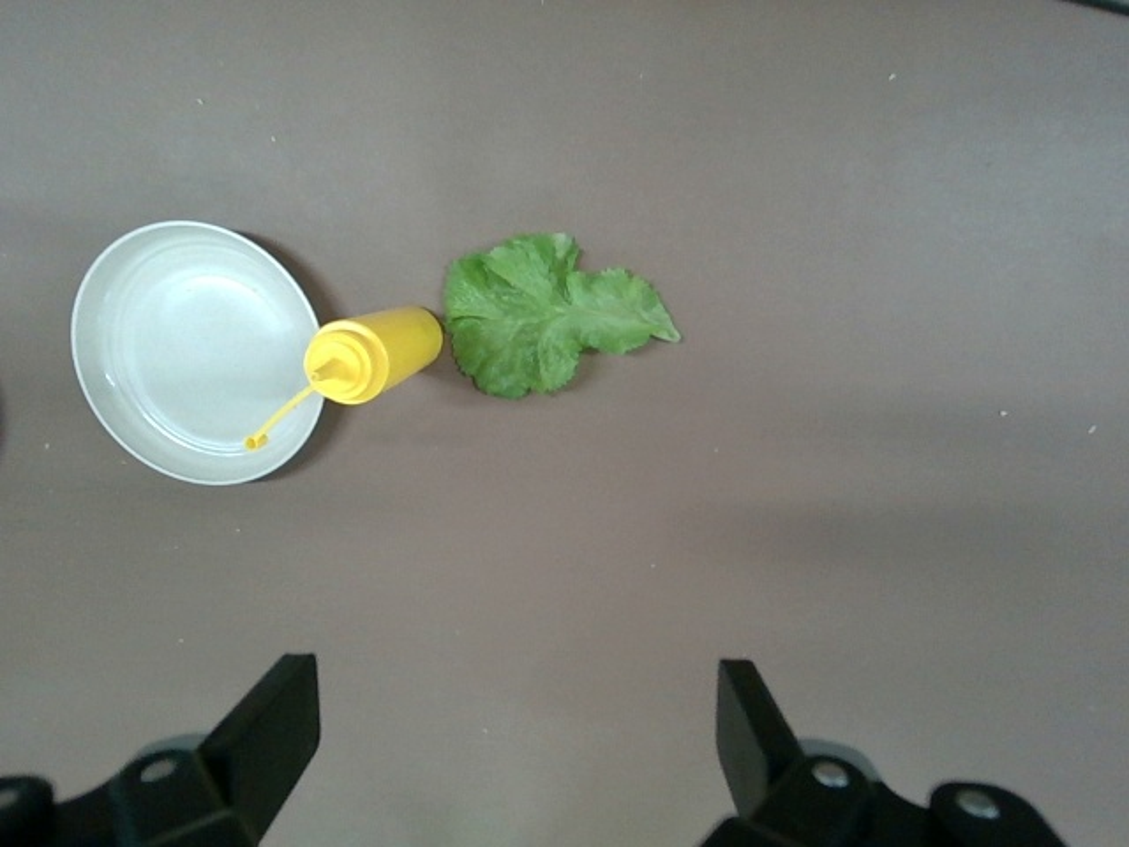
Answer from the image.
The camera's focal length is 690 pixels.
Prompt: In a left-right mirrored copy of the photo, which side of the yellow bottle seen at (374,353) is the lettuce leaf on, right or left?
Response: left

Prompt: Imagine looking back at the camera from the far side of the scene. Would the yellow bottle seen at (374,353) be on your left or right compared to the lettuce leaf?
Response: right

